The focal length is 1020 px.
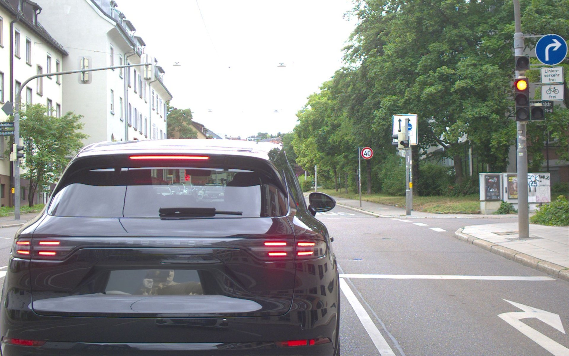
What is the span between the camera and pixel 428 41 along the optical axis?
43865mm

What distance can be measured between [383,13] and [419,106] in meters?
5.97

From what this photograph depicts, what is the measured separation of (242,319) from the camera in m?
5.35

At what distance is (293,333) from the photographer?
17.7 feet

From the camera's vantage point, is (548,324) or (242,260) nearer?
(242,260)

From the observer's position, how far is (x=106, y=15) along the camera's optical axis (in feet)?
225

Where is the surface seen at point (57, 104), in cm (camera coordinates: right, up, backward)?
(-1412, 434, -6372)

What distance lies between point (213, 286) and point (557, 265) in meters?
10.6

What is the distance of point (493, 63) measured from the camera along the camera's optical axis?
41.4 m

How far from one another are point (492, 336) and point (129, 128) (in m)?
66.4

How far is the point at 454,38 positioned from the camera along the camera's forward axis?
4244 cm

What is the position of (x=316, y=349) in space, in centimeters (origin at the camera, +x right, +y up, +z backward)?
(18, -93, -543)

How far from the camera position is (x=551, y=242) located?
18.7 metres

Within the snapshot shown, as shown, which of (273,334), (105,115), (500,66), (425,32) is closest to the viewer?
(273,334)

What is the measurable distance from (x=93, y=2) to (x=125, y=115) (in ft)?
27.9

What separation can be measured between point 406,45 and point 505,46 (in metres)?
4.71

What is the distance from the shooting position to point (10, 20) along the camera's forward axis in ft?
174

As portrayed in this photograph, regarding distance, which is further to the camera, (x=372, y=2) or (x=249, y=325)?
(x=372, y=2)

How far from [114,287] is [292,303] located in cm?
96

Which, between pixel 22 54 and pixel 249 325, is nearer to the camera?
pixel 249 325

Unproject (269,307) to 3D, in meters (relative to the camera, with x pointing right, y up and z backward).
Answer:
(-0.07, -0.68, -5.27)

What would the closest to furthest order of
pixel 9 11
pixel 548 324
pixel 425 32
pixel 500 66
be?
pixel 548 324, pixel 500 66, pixel 425 32, pixel 9 11

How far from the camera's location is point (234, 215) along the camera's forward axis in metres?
5.43
